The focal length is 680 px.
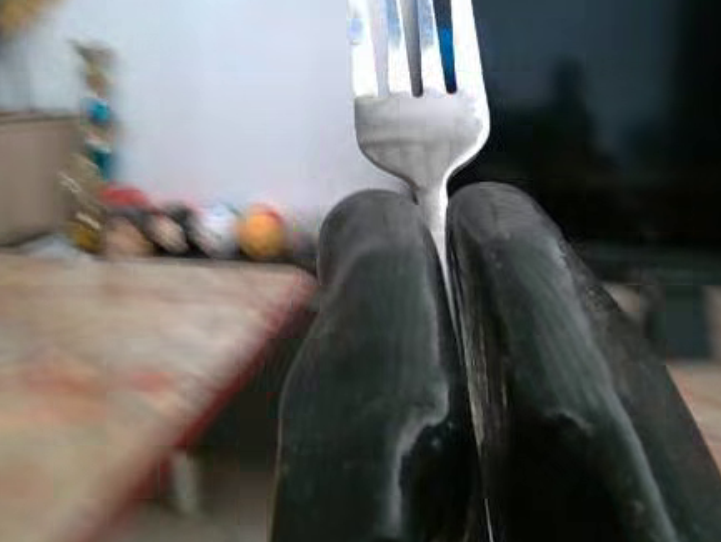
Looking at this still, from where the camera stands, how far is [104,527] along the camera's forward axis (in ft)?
1.327

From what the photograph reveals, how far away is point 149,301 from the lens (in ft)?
2.698

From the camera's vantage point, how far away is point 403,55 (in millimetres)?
118

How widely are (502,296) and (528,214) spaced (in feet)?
0.059

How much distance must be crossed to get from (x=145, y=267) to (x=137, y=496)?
0.538 m

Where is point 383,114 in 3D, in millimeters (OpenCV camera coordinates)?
(4, -25, 107)

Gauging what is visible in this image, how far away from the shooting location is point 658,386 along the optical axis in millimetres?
71

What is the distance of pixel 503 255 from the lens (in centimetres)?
7.3

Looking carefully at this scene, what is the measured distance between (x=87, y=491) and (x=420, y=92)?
0.408m

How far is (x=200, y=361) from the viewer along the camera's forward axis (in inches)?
25.45

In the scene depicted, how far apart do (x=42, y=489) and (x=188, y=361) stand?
225 mm

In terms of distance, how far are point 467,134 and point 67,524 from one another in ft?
1.267

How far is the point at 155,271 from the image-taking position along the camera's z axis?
93.3 cm

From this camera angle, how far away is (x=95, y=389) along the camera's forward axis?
0.565 m

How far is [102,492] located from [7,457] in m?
0.079

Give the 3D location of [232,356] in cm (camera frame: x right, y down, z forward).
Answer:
(-12.8, 8.4, 67.0)

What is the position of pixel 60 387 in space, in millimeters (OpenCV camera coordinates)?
(-250, 97, 561)

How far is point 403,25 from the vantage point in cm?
12.4
